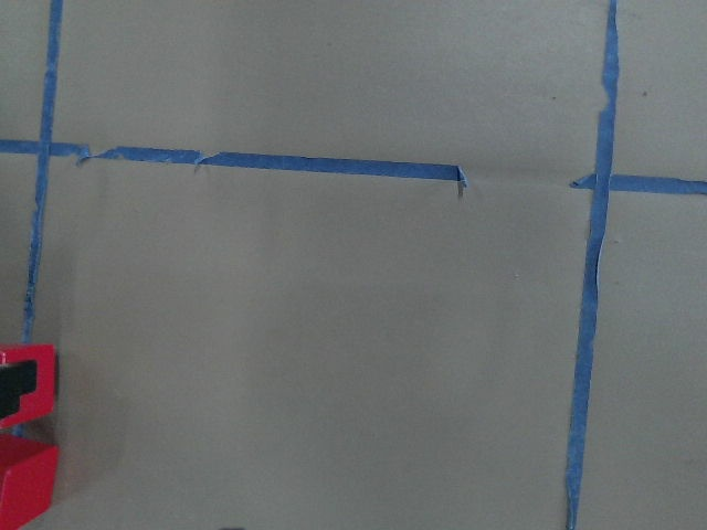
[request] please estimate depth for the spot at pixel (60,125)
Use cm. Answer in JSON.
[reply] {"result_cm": 38.1}
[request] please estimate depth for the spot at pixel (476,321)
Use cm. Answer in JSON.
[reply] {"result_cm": 33.6}
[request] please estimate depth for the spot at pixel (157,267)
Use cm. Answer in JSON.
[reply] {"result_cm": 36.9}
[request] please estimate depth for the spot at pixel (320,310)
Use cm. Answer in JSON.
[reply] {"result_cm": 35.1}
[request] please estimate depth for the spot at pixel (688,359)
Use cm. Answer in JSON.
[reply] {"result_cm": 31.7}
